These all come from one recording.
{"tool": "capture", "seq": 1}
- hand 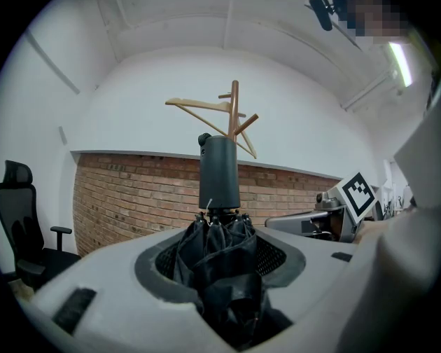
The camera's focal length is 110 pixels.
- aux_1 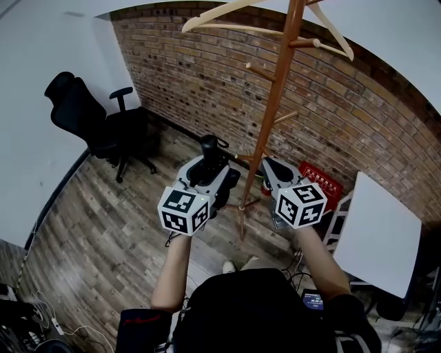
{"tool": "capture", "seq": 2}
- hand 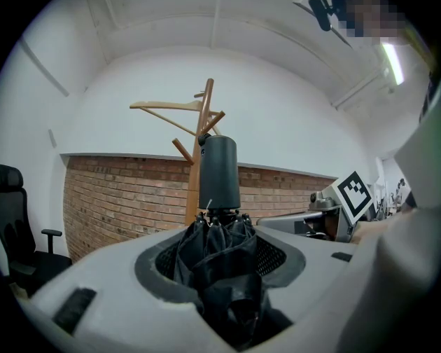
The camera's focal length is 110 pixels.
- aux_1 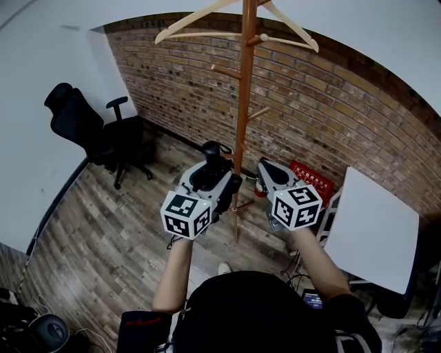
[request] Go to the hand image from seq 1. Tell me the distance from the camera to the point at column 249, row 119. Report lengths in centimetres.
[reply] About 30.6 centimetres from the camera.
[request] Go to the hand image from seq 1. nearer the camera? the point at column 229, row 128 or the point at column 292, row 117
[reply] I'd say the point at column 229, row 128.
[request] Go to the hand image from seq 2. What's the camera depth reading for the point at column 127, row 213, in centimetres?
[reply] It's about 62.1 centimetres away.
